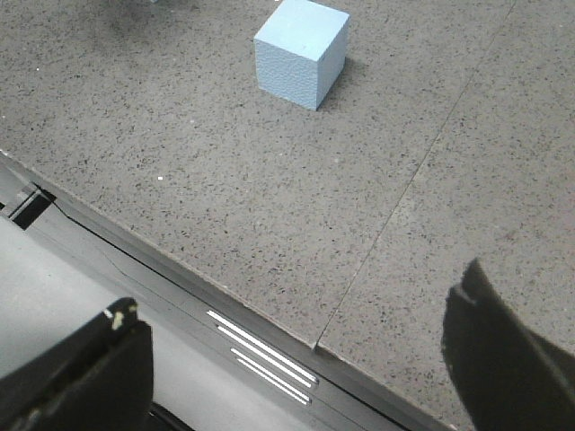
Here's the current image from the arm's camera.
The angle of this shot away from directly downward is 27 deg.
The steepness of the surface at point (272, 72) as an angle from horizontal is 88 deg.
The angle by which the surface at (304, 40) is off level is 2 deg.
